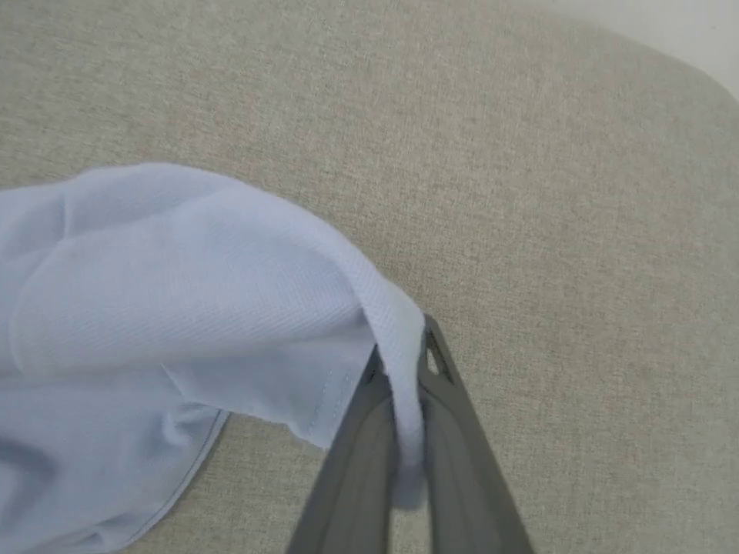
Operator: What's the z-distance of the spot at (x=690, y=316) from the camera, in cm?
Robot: 21.0 cm.
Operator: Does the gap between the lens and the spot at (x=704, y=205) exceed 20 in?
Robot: No.
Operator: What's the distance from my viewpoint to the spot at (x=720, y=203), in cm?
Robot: 23.9 cm.
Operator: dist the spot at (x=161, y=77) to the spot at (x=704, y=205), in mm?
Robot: 341 mm.
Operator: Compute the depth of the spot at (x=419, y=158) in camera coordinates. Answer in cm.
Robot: 20.6 cm.
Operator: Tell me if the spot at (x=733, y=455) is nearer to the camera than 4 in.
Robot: No.
